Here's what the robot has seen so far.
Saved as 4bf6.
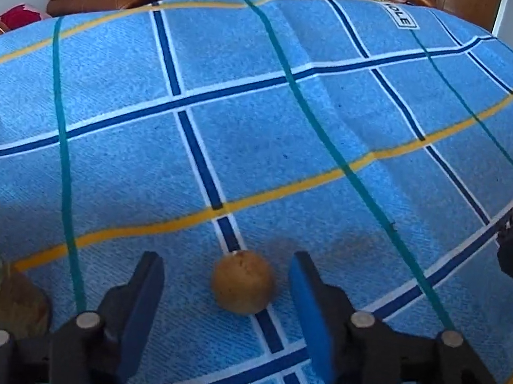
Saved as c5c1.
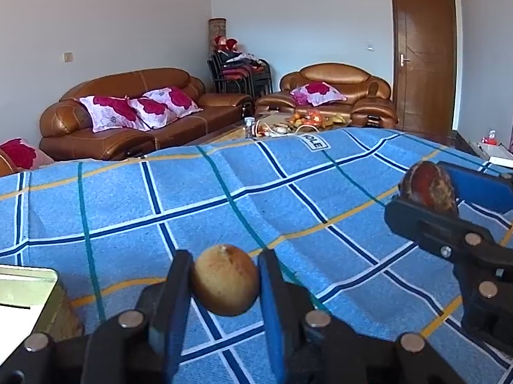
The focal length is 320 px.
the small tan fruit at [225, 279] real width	2.3 cm
